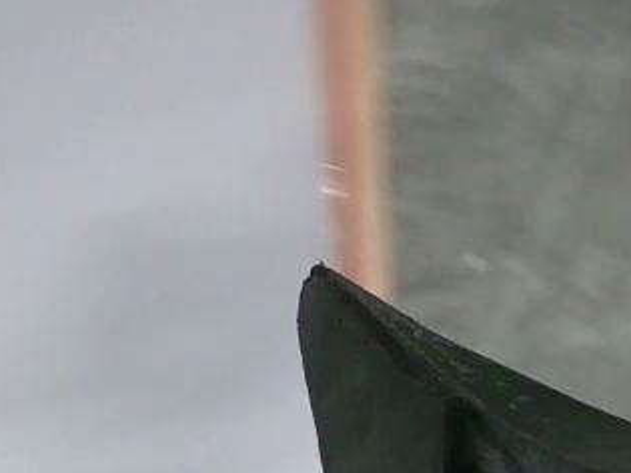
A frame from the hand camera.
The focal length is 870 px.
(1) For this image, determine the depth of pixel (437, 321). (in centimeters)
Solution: Estimated at 43.3 centimeters.
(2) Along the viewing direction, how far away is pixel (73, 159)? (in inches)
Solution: 12.9 inches from the camera.
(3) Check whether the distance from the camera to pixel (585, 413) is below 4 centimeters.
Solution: No
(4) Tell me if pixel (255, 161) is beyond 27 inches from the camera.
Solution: No
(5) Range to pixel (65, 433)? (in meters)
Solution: It's about 0.363 meters away.
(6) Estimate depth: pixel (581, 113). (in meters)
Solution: Roughly 0.431 meters from the viewpoint.
